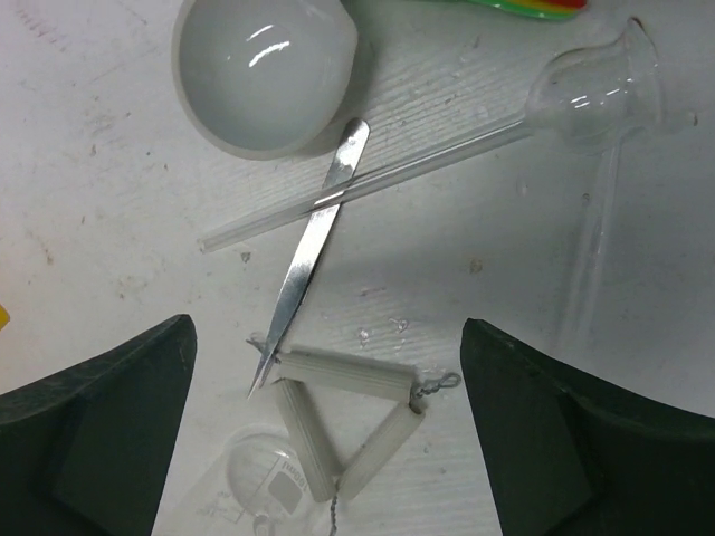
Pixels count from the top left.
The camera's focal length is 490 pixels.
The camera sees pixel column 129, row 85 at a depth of 8 inches.
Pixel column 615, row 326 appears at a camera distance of 7 inches.
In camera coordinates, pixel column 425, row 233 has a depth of 7 inches.
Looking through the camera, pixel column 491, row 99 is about 7 inches away.
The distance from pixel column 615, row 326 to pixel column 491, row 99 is 4 inches.
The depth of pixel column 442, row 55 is 7 inches.
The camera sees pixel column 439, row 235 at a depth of 7 inches.
